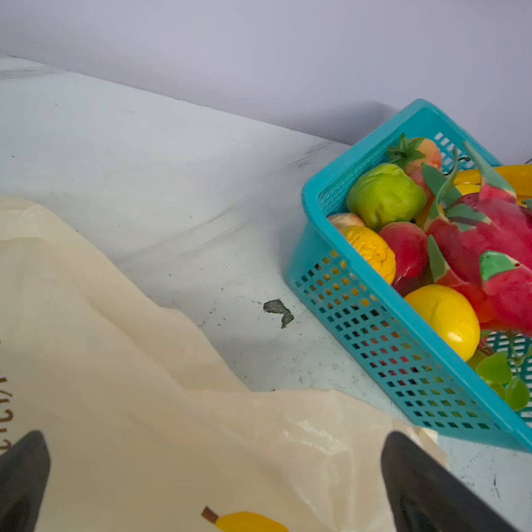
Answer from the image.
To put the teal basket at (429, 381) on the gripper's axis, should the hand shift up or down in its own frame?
down
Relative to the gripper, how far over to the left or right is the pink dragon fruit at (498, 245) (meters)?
right 0.217 meters
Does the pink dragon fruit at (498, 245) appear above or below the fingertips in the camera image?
above
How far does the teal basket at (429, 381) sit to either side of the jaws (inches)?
right 6.6 inches
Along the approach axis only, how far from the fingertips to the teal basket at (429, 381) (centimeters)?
about 13.2 centimeters
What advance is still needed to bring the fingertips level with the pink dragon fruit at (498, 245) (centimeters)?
about 16.9 centimeters
